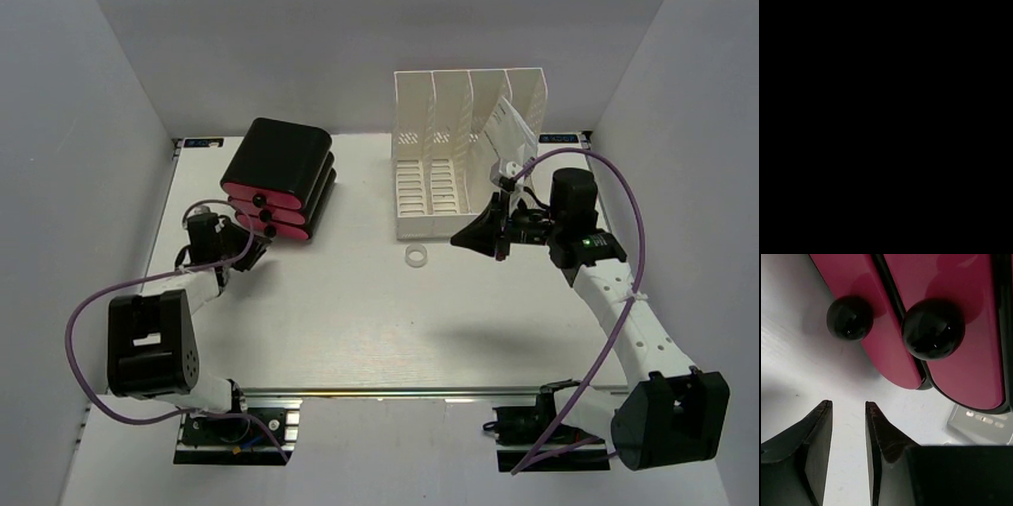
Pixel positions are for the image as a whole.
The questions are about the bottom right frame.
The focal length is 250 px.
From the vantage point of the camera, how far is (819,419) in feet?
0.353

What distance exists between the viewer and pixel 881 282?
142 mm

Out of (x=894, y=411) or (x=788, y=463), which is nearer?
(x=788, y=463)

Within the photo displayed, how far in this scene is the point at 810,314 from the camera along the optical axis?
0.177m

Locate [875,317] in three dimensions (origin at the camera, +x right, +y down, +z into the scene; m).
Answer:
(-0.007, -0.041, 0.167)

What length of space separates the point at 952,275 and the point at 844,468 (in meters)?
0.208

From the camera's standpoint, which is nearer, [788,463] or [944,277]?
[788,463]

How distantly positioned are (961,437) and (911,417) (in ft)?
0.655

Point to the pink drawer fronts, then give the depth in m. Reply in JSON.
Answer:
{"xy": [952, 298], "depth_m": 0.123}

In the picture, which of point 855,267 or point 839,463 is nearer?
point 855,267

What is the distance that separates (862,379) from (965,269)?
149mm

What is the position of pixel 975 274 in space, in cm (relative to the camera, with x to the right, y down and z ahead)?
(3.6, -4.3, 10.7)

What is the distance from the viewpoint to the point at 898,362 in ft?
0.646

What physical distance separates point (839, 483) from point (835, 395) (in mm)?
99

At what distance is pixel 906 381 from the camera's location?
0.699 ft

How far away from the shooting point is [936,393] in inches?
14.23

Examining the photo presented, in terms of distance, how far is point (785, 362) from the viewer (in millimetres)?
172

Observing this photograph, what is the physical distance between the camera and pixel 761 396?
0.541ft
